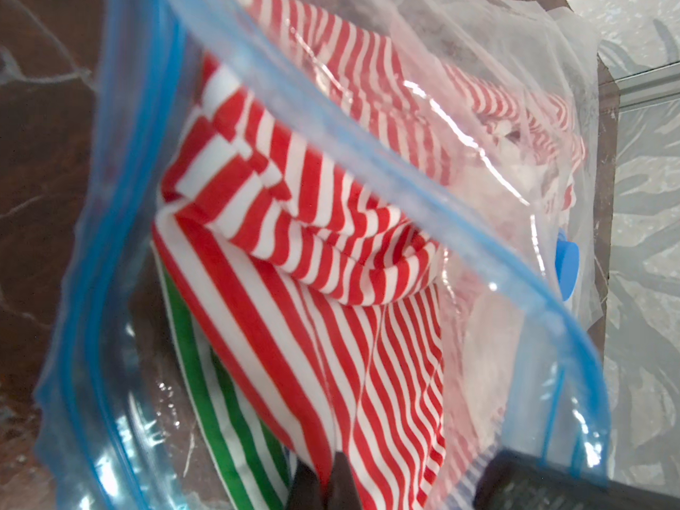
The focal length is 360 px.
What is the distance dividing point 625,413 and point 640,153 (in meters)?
0.337

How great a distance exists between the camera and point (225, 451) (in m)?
0.123

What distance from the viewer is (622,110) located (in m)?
0.540

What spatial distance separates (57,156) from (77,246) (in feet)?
0.077

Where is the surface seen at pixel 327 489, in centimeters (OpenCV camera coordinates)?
(-0.3, 5.0, 7.9)

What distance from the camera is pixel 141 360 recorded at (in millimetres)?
109

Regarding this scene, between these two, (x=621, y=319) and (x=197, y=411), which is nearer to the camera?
(x=197, y=411)

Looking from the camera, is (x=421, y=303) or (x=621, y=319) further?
(x=621, y=319)

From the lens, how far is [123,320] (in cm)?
10.6

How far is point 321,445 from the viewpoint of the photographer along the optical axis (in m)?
0.094

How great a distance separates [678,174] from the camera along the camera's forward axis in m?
0.494

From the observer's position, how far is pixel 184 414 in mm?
117

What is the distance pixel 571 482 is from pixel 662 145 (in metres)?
0.598

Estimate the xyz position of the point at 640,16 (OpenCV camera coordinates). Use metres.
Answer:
(0.331, -0.247, 0.423)

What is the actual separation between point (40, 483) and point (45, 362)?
3.1cm

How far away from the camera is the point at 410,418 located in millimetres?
172

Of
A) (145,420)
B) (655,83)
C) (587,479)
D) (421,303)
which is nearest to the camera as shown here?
(587,479)

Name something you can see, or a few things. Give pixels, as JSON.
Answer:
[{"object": "green-striped garment", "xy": [233, 421]}]
